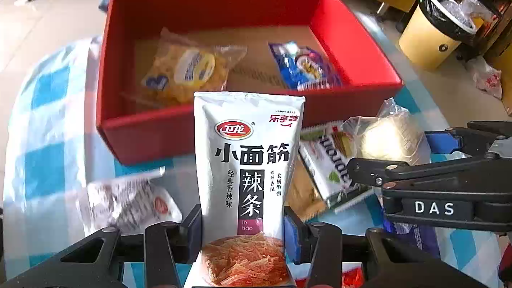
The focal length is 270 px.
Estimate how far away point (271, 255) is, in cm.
12.7
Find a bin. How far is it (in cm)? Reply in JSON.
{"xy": [433, 26], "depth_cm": 69.3}
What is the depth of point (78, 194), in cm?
21.0
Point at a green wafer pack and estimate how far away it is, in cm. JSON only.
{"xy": [332, 166], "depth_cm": 23.9}
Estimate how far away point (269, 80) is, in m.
0.295
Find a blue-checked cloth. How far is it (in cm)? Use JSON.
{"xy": [44, 109], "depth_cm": 24.1}
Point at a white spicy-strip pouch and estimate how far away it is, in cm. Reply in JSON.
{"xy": [247, 166], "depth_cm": 14.1}
